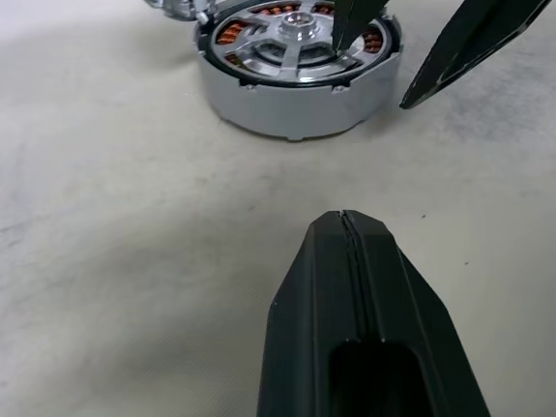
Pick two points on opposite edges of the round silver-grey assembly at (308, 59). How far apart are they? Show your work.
Real span ≈ 8.7 cm
Edges: (203, 78), (399, 43)
Span in pixels = √((399 − 203)² + (78 − 43)²) = 199 px
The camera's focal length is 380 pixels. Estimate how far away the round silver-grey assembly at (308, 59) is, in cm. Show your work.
Distance from the camera = focal length × real span / span in pixels = 380 × 8.7 / 199 = 16.6 cm
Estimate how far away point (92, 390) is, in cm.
10.2
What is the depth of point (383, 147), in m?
0.160
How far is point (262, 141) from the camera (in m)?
0.165
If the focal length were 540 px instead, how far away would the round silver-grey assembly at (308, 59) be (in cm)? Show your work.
Distance from the camera = focal length × real span / span in pixels = 540 × 8.7 / 199 = 23.6 cm
